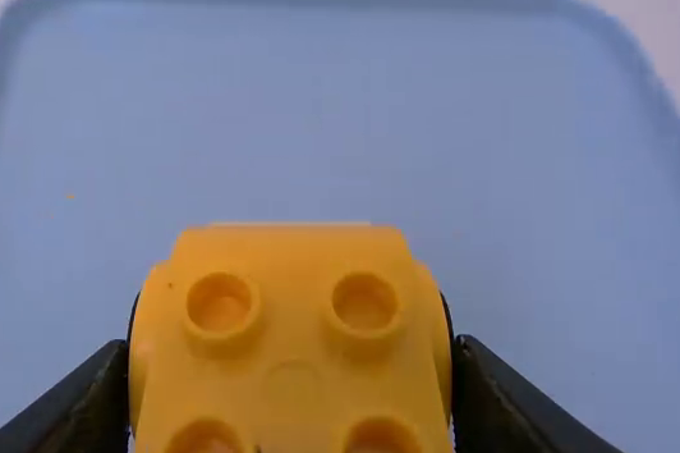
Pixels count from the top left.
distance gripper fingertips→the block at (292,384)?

The gap is 0.020 m.

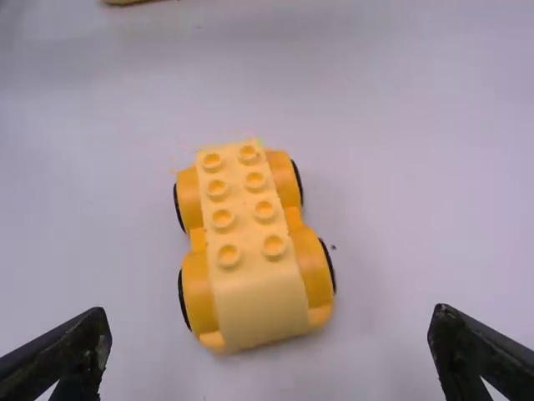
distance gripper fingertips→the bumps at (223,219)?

The gap is 0.048 m.

